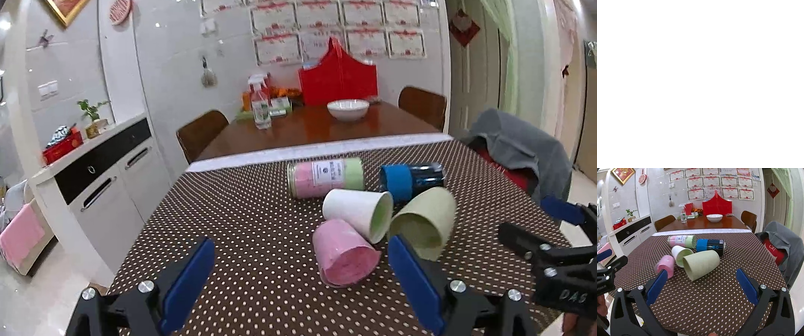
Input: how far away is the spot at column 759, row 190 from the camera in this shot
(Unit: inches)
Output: It's roughly 34.7 inches from the lens.
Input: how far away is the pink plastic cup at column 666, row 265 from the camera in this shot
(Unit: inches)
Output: It's roughly 9.9 inches from the lens.
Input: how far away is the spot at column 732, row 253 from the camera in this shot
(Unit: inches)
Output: It's roughly 14.0 inches from the lens.
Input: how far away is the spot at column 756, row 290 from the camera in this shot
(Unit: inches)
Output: It's roughly 2.5 inches from the lens.
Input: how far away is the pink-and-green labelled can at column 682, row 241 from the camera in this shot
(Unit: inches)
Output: It's roughly 15.4 inches from the lens.
